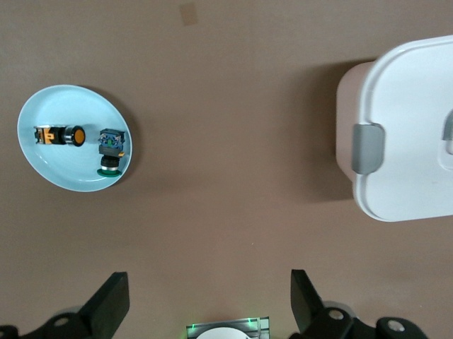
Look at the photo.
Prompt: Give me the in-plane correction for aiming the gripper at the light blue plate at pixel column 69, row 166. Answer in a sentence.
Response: Along its own axes, the gripper should go toward the light blue plate by 0.274 m left and 0.045 m up.

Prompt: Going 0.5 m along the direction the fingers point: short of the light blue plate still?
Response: Nope

